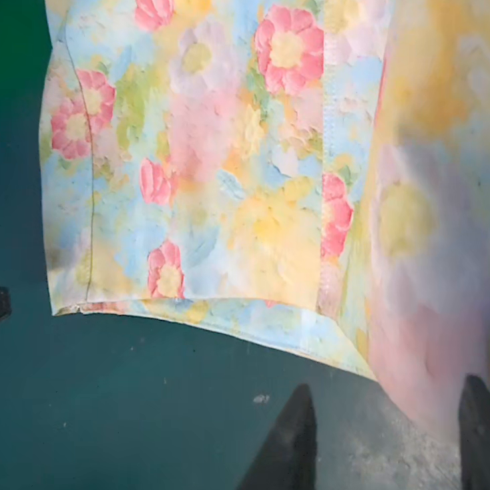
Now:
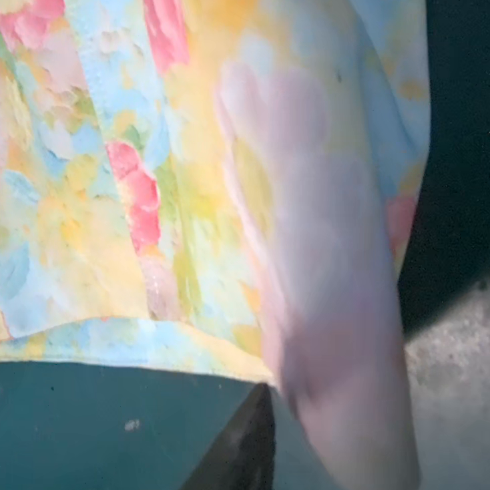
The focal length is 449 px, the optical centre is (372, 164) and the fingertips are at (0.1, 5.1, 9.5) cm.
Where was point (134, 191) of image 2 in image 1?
[334, 213]
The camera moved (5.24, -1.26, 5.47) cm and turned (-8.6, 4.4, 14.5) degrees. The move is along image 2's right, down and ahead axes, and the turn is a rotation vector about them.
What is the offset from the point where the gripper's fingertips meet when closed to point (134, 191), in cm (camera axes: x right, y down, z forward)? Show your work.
Match in image 1: (334, 213)
Lens distortion: small
With the camera's turn undone = (334, 213) rotated by (8.6, -4.4, -14.5) degrees = (305, 159)
Disparity in x = 305 - 134 = 171 px
Pixels from centre = 305 - 372 = -67 px
Depth = (focal length * move right - pixels from centre * move ahead) / disparity = (449 * 5.24 - (-67) * 5.47) / 171 = (2352.76 - (-366.49)) / 171 = 2719.25 / 171 = 15.9 cm
Right of the camera = (x - centre x) * depth / focal length = (134 - 372) * 15.9 / 449 = -8.4 cm
Down from the camera = (y - centre y) * depth / focal length = (191 - 164) * 15.9 / 449 = 1.0 cm
From the fingertips = (right, down, depth) - fingertips = (-8.4, 1.0, 15.9) - (0.1, 5.1, 9.5) = (-8.5, -4.1, 6.4) cm
Would closing now pinch that exact spot? no
